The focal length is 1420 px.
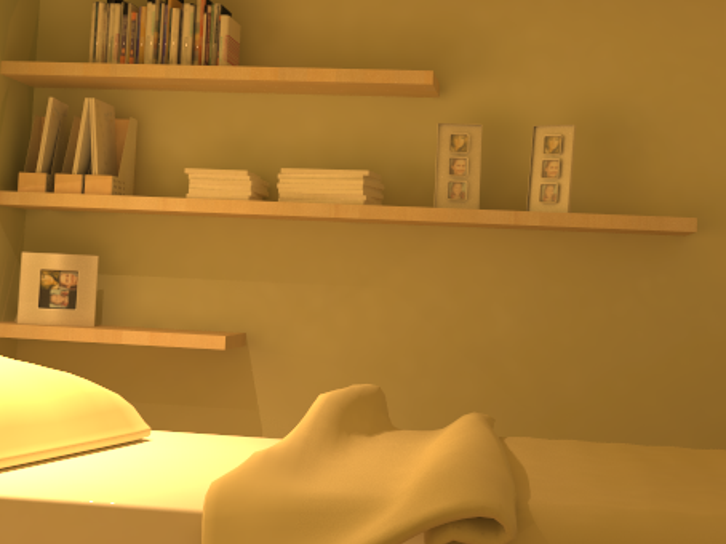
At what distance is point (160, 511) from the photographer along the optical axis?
2.27 m

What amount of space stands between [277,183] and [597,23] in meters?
1.11

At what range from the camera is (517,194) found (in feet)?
14.4

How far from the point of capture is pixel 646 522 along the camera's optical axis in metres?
2.18

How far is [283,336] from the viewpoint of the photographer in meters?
4.47

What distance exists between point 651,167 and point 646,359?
58cm

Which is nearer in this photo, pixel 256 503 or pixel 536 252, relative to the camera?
pixel 256 503

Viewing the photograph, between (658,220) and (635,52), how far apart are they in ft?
2.00

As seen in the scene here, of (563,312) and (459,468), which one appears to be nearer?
(459,468)

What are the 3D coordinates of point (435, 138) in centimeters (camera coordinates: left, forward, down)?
(-23, 442, -42)

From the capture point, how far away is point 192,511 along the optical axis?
89.3 inches

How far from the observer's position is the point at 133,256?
453 centimetres

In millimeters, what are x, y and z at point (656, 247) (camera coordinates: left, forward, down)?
(-885, 4336, -78)

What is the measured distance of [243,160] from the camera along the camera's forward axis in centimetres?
449

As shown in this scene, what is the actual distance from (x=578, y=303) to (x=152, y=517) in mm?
2326

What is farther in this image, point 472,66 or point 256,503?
point 472,66

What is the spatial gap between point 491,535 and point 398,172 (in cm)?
243

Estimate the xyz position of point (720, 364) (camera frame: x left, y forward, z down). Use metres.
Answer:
(-1.06, 4.31, 0.27)

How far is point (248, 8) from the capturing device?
4.50m

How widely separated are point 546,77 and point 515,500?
239 cm

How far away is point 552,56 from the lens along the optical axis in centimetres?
438
